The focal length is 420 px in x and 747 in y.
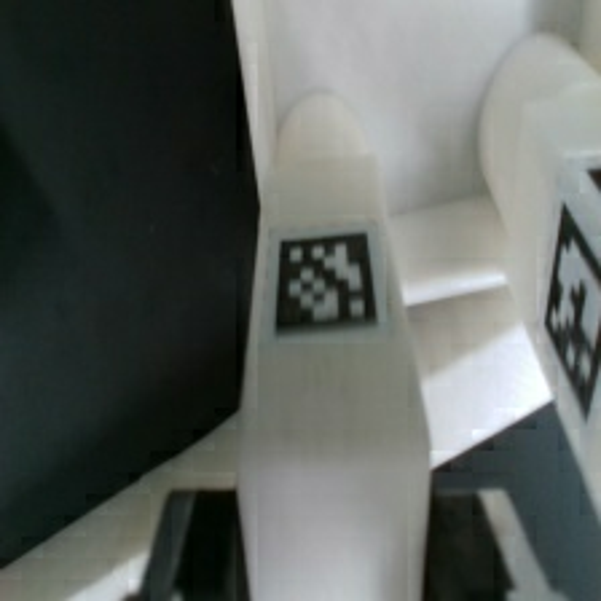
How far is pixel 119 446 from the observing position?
18.3 cm

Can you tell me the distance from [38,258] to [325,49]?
116 mm

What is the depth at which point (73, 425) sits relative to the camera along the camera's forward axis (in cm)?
18.1

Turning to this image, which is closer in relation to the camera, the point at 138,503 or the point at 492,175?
the point at 492,175

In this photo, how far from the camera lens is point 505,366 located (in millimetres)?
137

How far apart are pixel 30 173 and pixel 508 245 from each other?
0.16 m

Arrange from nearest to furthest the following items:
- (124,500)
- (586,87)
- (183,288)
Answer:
(586,87) → (183,288) → (124,500)

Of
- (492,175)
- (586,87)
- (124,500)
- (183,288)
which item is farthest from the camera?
(124,500)

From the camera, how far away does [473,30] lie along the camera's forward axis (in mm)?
135

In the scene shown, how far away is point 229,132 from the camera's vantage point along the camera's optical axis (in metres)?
0.15

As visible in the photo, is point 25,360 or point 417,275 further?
point 25,360

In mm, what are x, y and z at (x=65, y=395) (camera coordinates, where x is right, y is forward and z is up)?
(-99, 177, -23)

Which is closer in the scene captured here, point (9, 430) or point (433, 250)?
point (433, 250)

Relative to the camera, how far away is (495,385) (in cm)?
13.9

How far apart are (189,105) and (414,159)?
0.08 m

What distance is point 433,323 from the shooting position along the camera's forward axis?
0.13 m

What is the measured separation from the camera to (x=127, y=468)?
7.33 inches

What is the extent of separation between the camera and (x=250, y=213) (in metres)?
0.15

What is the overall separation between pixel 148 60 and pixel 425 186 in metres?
0.10

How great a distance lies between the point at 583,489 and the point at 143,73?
20.2 centimetres

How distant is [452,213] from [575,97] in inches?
1.55

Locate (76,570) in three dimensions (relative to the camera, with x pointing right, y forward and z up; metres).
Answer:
(-0.093, 0.173, -0.063)

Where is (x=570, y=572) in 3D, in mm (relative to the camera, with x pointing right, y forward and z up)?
(124, 198, -73)
